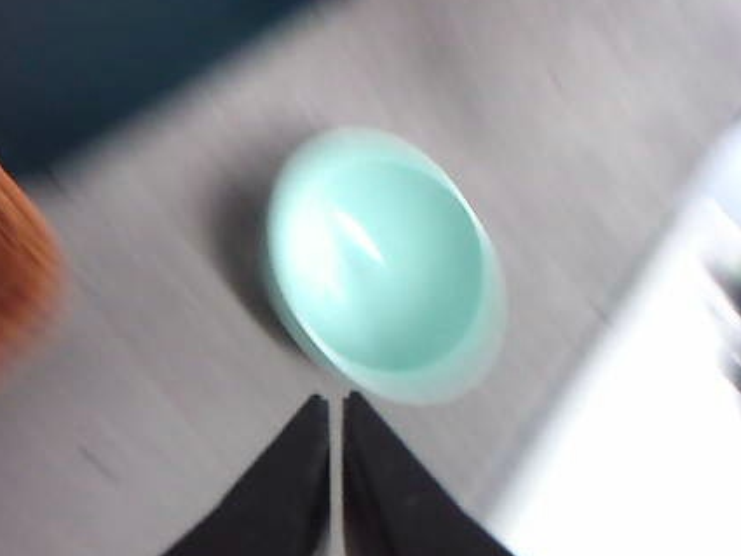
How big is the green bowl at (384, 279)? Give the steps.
Physical size ≈ 16.4 cm
Opposite edges: (299, 149), (461, 391)
Apparent size = √((461 - 299)² + (391 - 149)²) = 291 px
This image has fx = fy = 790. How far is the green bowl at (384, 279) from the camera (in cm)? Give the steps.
Depth = focal length × physical size / apparent size = 790 × 16.4 / 291 = 44.5 cm
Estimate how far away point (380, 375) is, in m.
0.40
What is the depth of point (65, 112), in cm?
38.7
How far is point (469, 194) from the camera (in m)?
0.49
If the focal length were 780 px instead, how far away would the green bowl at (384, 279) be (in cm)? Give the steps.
Depth = focal length × physical size / apparent size = 780 × 16.4 / 291 = 44.0 cm
